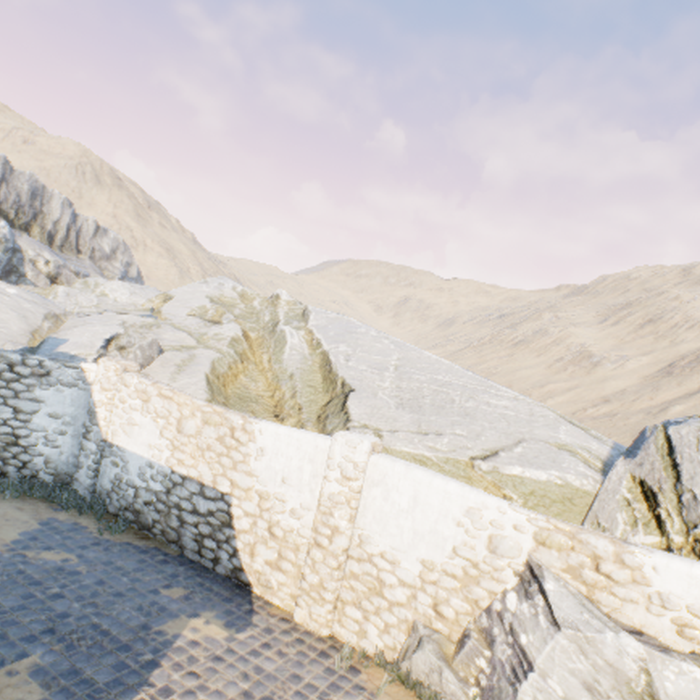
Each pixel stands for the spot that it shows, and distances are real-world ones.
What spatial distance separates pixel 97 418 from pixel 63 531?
98.5 inches

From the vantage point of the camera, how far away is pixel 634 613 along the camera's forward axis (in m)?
6.31

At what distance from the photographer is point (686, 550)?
7.56 m

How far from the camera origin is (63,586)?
8.30 m

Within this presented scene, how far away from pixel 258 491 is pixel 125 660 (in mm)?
3265

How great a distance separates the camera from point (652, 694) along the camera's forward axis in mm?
5739

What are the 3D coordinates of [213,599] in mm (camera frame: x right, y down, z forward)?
(-2298, 4247, 8772)

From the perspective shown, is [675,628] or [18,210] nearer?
[675,628]

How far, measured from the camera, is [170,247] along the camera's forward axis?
254 feet

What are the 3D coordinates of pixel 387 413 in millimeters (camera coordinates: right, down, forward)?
(934, 1562, 12394)

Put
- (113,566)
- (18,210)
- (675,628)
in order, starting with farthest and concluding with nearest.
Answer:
(18,210), (113,566), (675,628)

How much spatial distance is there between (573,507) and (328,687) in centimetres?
555

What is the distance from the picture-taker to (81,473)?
1175cm

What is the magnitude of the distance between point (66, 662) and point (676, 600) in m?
7.66

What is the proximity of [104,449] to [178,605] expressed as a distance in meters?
4.66

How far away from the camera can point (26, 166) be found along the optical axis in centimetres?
7226

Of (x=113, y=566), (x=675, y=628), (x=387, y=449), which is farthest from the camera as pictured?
(x=387, y=449)

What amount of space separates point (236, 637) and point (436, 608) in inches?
121

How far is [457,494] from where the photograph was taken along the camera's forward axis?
7605mm

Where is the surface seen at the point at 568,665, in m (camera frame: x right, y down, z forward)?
(2.67, 3.85, 6.13)

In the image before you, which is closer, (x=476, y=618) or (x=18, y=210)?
(x=476, y=618)

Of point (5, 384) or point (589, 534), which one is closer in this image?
point (589, 534)

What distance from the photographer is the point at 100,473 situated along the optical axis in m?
11.6
